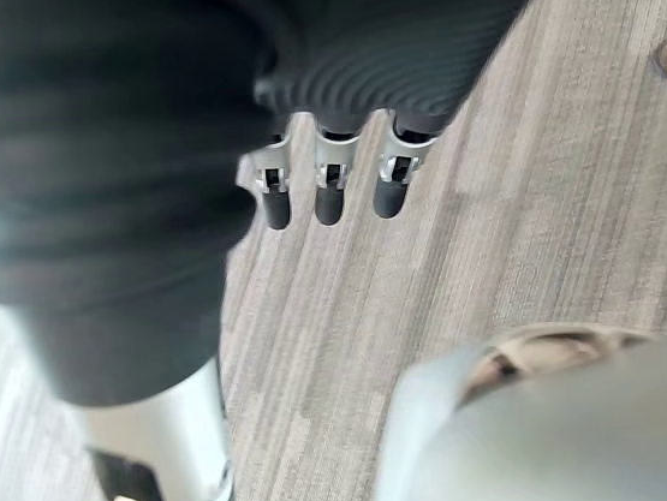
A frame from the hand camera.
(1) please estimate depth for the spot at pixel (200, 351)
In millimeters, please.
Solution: 65 mm
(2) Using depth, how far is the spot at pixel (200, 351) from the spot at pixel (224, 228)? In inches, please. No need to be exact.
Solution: 1 in
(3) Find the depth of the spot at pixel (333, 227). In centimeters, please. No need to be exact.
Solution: 64 cm
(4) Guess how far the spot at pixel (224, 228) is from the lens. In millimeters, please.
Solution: 60 mm
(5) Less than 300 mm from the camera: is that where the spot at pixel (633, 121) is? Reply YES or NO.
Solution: NO
